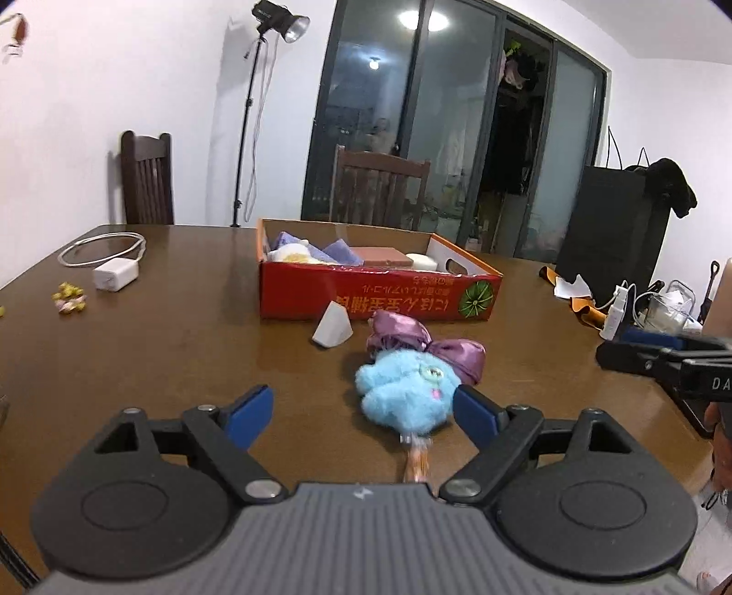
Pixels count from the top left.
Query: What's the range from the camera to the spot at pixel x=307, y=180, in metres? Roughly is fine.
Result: 2.03 metres.
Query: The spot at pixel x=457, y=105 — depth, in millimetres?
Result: 1975 millimetres.
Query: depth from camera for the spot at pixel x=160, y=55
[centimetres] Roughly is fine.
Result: About 72 centimetres from the camera.
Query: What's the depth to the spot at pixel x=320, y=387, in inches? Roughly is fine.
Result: Approximately 11 inches.
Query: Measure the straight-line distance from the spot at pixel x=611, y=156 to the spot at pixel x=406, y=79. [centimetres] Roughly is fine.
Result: Estimated: 186 centimetres.
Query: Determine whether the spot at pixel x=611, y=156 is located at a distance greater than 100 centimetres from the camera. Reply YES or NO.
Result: YES
